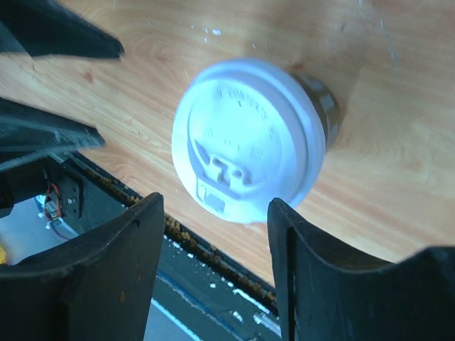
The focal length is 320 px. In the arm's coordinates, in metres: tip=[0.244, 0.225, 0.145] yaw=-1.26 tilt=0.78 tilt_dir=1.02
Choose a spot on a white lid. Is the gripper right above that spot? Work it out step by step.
White lid: at (247, 130)
Going straight down, the gripper lands at: (240, 184)
Offset right in the image ≈ 0.004 m
Offset up in the image ≈ 0.029 m
Image right, in the arm's axes = (cos(yaw), sin(yaw)) = (cos(-1.26), sin(-1.26)) = (0.306, -0.952)
Image up, in the arm's axes = (-sin(yaw), cos(yaw)) = (0.952, 0.306)
Move = offset right * image right + offset up * image up = 0.004 * (0.306, -0.952) + 0.029 * (0.952, 0.306) = (0.029, 0.005) m
Target = tip + move = (0.244, 0.225) + (0.029, 0.005) = (0.273, 0.230) m
Distance to move = sqrt(0.029^2 + 0.005^2) = 0.029 m
Lined up (within 0.02 m)? 0.029 >= 0.02, so no
